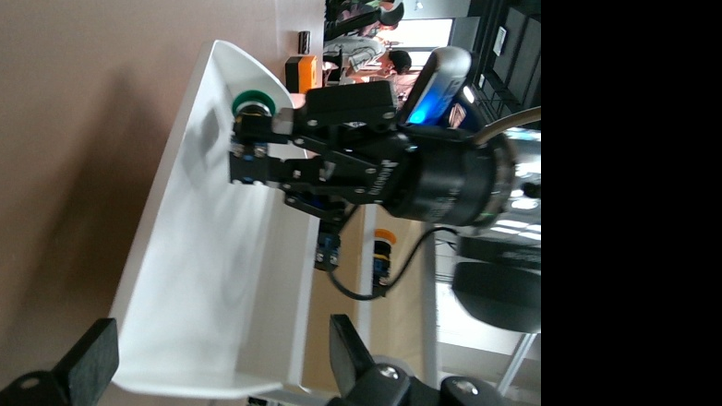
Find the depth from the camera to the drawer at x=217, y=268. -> Maybe 34.8 cm.
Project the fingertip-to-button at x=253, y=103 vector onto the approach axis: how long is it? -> 14.2 cm in the pointing direction.
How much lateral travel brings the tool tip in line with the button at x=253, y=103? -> 1.4 cm to the right, roughly.
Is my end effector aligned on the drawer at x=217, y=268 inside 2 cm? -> no
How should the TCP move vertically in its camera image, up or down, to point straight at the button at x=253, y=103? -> Move the hand up.
